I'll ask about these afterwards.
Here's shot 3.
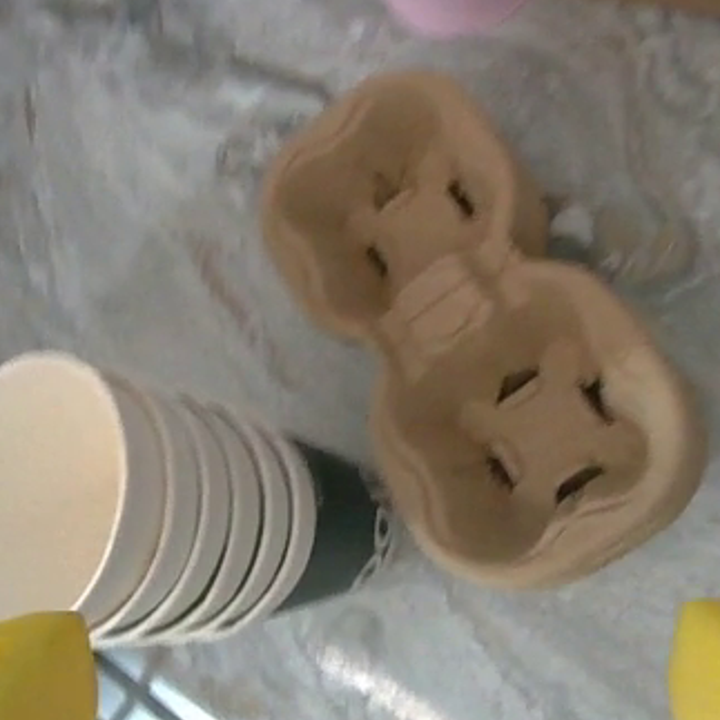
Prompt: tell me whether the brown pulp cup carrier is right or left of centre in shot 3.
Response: Right

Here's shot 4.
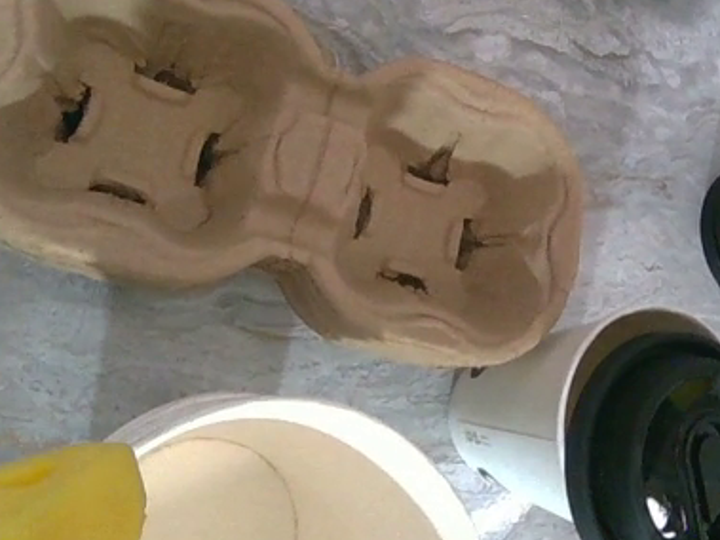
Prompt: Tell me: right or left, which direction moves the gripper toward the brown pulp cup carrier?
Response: Left

